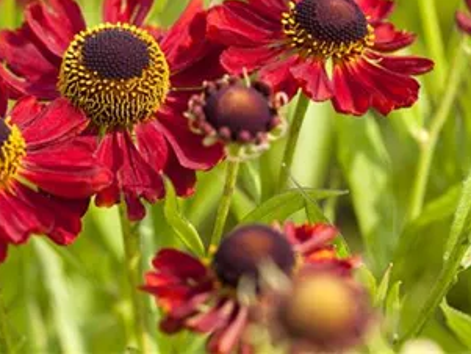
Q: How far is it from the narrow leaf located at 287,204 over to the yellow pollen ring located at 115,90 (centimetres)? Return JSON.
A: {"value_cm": 4.2}
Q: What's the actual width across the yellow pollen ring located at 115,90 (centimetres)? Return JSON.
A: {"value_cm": 2.2}
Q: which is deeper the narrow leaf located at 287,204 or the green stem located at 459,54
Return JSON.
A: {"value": "green stem"}
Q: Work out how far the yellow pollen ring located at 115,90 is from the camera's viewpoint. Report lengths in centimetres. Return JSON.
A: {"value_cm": 36.2}
